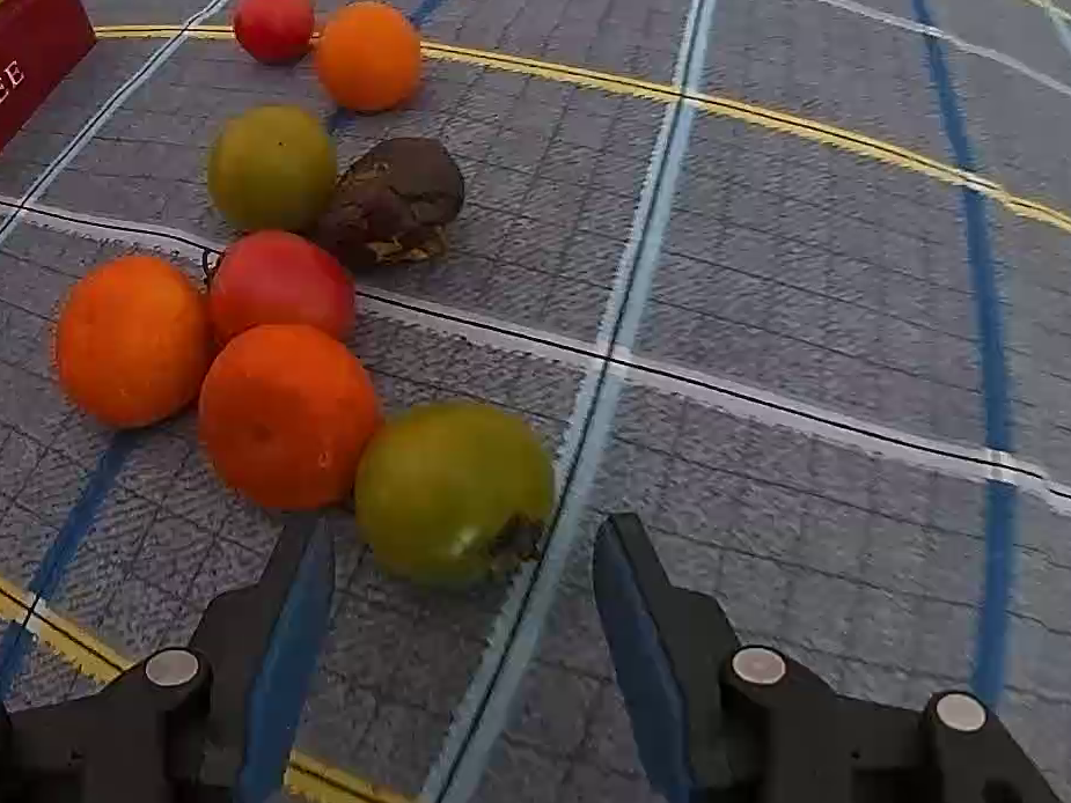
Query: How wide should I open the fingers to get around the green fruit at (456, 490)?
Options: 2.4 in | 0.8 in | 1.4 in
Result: 1.4 in
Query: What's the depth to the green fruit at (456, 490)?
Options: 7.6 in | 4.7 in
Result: 4.7 in
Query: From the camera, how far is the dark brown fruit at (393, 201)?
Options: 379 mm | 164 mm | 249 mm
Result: 164 mm
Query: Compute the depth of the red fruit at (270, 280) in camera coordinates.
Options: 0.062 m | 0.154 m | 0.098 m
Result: 0.154 m
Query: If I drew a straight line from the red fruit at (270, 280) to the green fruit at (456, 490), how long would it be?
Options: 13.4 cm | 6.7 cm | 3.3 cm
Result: 6.7 cm
